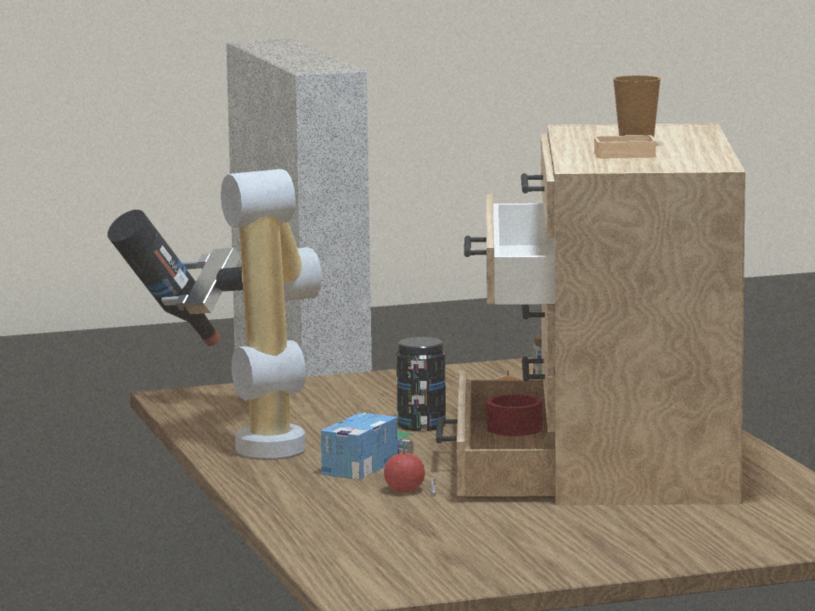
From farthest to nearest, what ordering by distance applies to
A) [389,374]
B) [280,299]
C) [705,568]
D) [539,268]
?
[389,374] > [280,299] > [539,268] > [705,568]

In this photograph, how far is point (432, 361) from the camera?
461.9 centimetres

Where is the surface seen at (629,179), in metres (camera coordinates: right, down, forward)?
(0.330, -0.188, 4.096)

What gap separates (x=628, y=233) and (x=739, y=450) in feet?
1.234

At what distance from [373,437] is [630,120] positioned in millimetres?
647

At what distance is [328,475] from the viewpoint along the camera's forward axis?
14.390 ft

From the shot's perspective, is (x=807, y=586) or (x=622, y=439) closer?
(x=622, y=439)

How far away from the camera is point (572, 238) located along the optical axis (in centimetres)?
411.7

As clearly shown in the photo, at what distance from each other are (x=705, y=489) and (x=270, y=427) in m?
0.746

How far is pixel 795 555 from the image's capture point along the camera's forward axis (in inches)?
155.27

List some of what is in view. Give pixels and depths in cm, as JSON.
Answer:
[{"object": "cup", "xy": [637, 103], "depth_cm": 429.2}]

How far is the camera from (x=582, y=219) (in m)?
4.111

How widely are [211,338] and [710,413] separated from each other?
110.6cm

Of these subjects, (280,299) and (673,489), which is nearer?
(673,489)

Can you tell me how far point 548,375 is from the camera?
4.186 metres

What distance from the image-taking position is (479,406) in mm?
4654

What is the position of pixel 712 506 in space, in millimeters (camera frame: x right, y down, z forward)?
(465, 306, 4191)

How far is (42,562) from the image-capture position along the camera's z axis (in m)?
6.463
